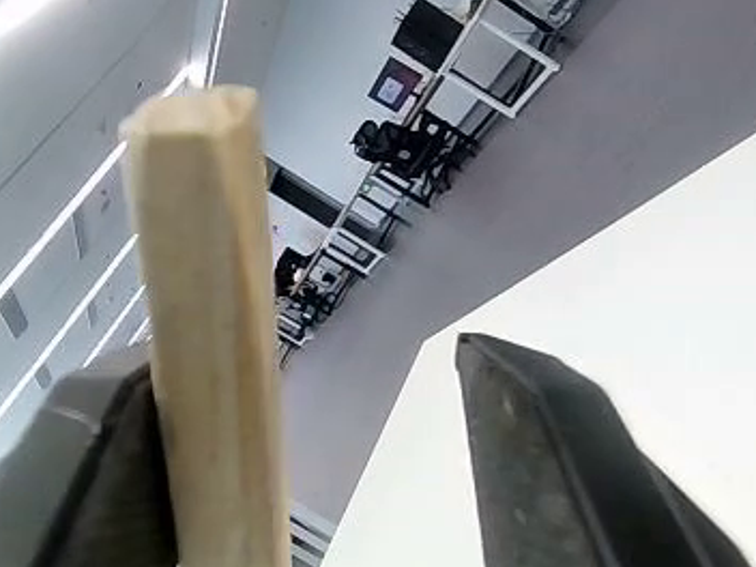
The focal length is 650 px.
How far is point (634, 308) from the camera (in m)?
0.406
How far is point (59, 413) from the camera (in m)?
0.072
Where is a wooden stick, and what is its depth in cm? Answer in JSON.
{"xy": [196, 166], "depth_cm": 6.9}
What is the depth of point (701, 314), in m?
0.340
